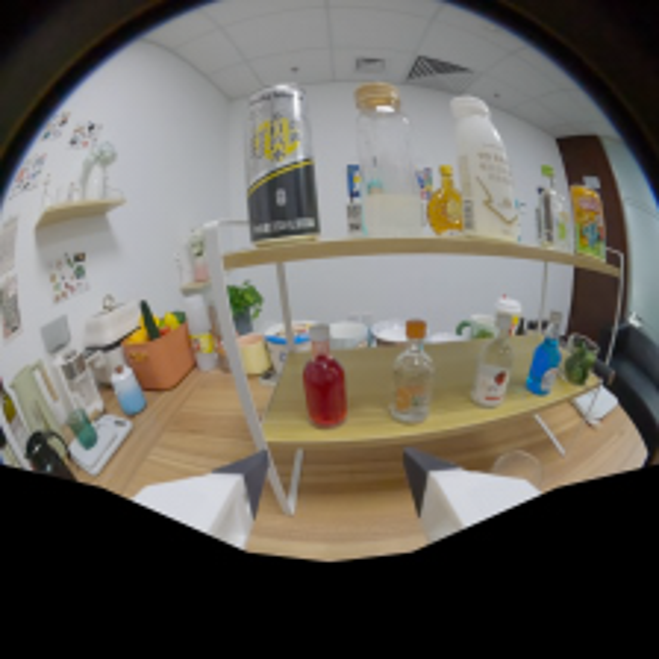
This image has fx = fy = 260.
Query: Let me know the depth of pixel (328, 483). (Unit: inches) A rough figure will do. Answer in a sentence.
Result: Pixel (328, 483) sits about 13in away.
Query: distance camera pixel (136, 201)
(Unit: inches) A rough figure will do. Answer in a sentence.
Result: It's 30in away.
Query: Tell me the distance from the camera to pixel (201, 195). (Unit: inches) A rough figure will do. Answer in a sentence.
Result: It's roughly 53in from the lens.
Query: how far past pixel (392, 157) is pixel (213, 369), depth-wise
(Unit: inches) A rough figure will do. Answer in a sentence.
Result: Depth difference is 22in.
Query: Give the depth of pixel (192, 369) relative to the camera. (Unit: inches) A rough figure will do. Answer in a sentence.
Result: Pixel (192, 369) sits about 28in away.
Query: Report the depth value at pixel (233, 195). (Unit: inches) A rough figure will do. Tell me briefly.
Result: Around 69in.
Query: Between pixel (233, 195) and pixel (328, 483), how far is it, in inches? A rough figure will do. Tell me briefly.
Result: roughly 83in
